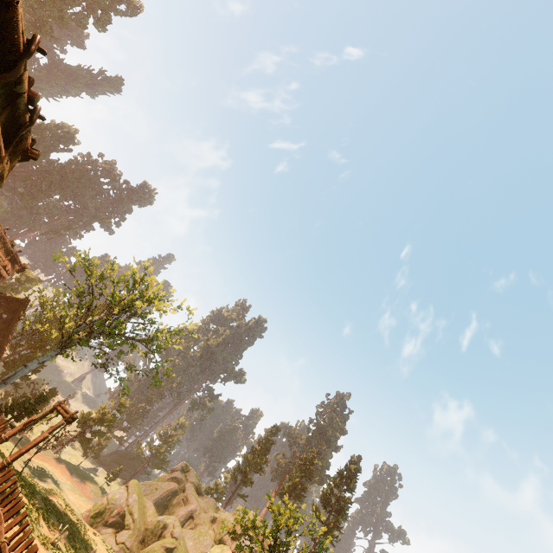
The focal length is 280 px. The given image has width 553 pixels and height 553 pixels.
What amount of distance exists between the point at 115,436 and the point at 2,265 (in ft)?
197

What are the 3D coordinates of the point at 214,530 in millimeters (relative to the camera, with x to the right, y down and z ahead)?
(-8325, 33811, 36853)

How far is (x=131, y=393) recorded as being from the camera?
74.5m

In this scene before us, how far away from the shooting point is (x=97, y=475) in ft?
166

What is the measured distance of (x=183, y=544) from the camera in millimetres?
29135

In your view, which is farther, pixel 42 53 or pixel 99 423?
pixel 99 423

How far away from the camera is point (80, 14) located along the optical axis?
5464 cm

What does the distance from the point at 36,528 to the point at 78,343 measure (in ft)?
37.2

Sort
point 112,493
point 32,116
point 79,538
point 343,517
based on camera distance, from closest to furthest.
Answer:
point 32,116 → point 79,538 → point 112,493 → point 343,517

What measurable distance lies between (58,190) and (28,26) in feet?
102

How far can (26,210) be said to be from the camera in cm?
6818

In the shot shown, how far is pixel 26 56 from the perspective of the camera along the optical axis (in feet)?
19.2

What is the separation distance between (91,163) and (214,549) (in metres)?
84.2

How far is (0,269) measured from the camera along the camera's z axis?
21.4 metres

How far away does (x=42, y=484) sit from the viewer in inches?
1065

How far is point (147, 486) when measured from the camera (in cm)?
4001

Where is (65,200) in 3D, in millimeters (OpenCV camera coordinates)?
(-51784, -18667, 67638)

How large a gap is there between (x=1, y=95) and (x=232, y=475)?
2299 inches

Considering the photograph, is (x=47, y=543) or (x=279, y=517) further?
(x=279, y=517)

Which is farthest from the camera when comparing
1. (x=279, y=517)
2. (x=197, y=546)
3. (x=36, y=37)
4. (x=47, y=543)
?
(x=197, y=546)

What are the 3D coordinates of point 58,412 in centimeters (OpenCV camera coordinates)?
(-1233, 767, 1561)

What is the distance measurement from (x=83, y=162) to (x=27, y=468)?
68698mm

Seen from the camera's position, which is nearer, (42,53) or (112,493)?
(42,53)
